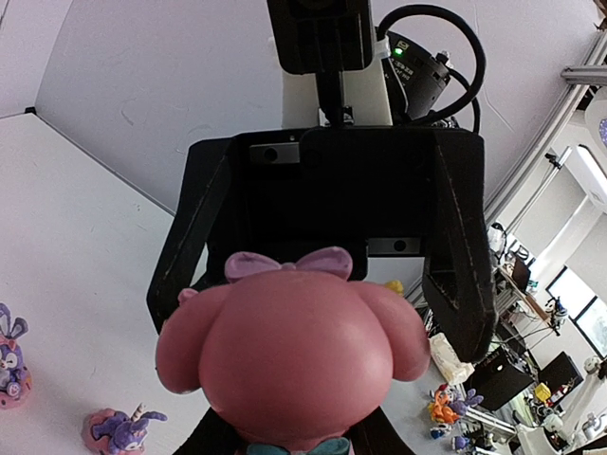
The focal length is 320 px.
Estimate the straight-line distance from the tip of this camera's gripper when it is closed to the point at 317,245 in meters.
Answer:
0.067

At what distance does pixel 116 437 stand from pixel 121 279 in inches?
10.09

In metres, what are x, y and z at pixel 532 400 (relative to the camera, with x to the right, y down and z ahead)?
(2.786, 2.081, 2.658)

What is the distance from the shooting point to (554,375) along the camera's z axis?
3.005 m

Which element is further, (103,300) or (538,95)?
(538,95)

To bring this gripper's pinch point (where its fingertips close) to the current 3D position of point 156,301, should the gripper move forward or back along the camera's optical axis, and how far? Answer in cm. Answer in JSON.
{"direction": "back", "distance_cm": 1.9}

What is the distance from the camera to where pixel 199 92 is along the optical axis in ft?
1.912

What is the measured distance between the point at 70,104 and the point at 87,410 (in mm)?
680

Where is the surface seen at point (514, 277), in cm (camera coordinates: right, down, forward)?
(200.9, 49.8, 245.0)

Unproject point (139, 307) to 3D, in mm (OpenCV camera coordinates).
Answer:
(-220, 121, 414)

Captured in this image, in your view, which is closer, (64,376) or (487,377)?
(64,376)

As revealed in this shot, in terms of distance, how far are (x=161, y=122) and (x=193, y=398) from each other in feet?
1.716

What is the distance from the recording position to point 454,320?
7.7 cm

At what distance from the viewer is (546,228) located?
3.488 metres

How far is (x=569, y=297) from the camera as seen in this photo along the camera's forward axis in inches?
136.49

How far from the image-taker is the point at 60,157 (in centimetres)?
54.1

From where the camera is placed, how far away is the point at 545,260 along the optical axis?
11.860 ft

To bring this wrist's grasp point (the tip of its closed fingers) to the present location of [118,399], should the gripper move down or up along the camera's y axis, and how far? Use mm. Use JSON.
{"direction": "down", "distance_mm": 146}

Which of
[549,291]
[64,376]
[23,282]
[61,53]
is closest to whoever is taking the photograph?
[64,376]

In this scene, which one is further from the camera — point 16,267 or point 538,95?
point 538,95

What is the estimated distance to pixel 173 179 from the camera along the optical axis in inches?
25.77

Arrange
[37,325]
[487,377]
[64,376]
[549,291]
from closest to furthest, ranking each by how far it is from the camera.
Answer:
1. [64,376]
2. [37,325]
3. [487,377]
4. [549,291]

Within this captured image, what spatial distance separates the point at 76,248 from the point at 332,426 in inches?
19.63

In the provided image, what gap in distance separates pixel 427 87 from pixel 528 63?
540 mm

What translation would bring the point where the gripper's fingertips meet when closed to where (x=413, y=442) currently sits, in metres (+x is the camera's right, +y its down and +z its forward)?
(0.212, 0.338, 0.364)

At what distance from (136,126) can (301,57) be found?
2.063 feet

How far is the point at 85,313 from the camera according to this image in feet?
1.140
